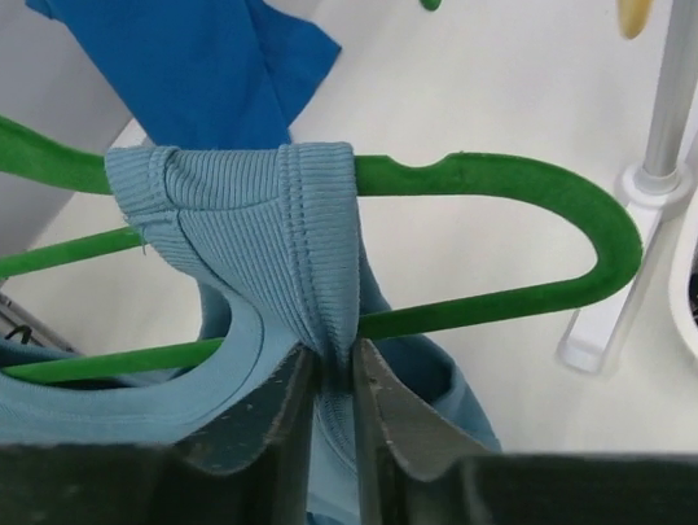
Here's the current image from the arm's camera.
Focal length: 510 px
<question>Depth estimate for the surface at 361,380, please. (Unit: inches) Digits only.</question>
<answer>4.3</answer>
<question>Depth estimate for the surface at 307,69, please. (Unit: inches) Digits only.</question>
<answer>27.1</answer>
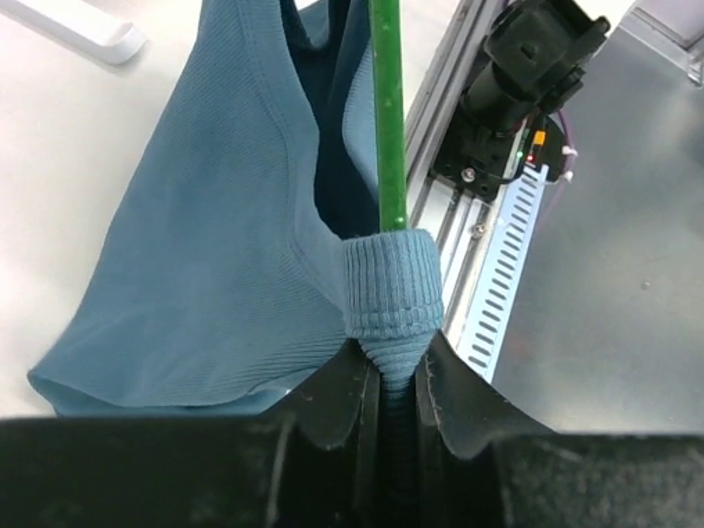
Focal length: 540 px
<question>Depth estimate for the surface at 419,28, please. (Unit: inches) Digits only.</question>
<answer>22.1</answer>
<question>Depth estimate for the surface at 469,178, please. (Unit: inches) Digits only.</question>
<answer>19.8</answer>
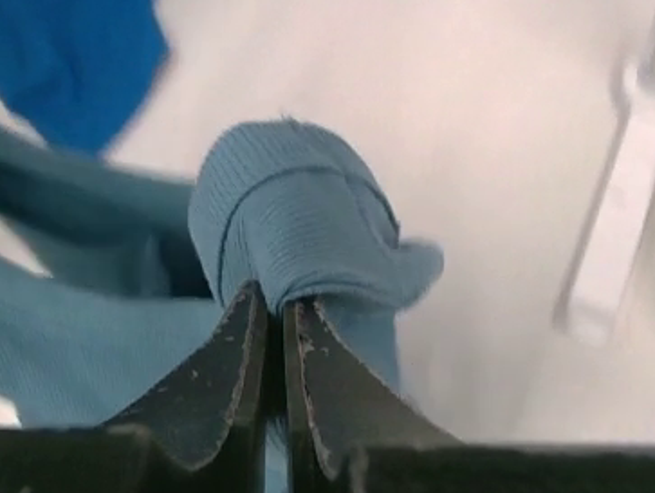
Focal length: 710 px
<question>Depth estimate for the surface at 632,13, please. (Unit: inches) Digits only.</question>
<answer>20.5</answer>
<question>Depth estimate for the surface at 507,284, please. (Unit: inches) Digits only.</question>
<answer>19.1</answer>
